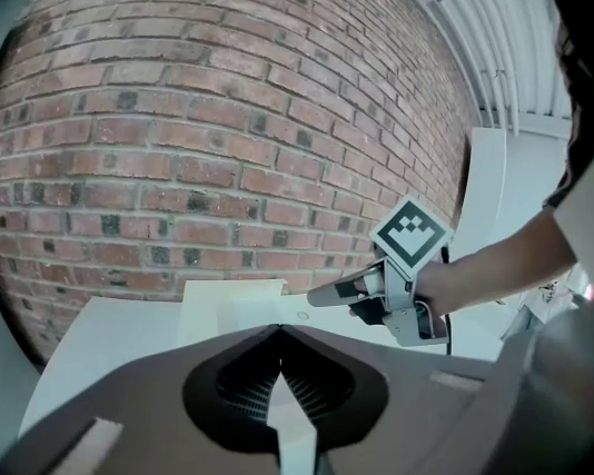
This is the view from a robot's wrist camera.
How far off is the folder at column 225, row 298 from whoever took this picture?
A. 47.9 cm B. 31.8 cm
B.
Figure out the depth difference between the point at column 329, row 144 and the closer point at column 174, row 136
A. 38.6 cm B. 15.3 cm C. 61.3 cm D. 24.3 cm
B.
Is the separation between the point at column 425, row 269 and the camera under 40 cm?
A. No B. Yes
B.
From where this photo was taken, how far away is the point at column 437, row 241?
A. 7.0 cm B. 13.9 cm
B.
